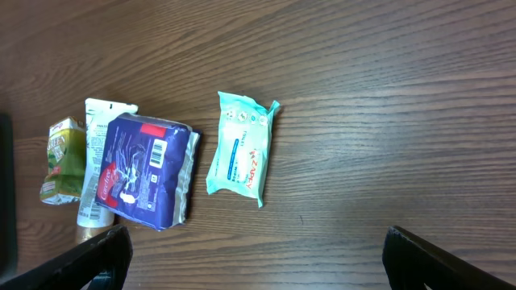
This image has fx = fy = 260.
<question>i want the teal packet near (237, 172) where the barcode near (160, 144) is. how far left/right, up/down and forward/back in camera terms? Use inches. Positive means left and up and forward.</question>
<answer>(3.7, 1.3, 0.3)</answer>
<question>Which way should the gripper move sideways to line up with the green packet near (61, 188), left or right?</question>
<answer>left</answer>
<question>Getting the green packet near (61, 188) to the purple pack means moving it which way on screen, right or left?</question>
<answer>right</answer>
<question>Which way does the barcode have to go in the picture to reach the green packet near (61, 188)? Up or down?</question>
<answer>down</answer>
